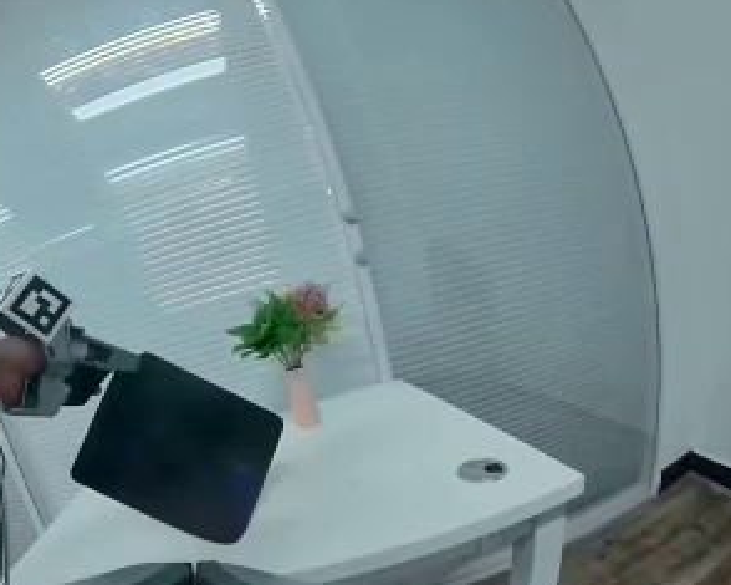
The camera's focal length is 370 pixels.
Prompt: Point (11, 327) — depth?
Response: Around 27.0 centimetres

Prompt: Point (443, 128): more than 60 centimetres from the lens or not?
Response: Yep

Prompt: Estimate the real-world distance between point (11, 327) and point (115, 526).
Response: Around 39.3 centimetres

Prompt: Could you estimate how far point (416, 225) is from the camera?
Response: Around 107.1 centimetres

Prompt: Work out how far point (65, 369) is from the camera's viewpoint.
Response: Around 30.7 centimetres

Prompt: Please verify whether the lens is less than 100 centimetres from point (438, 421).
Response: Yep

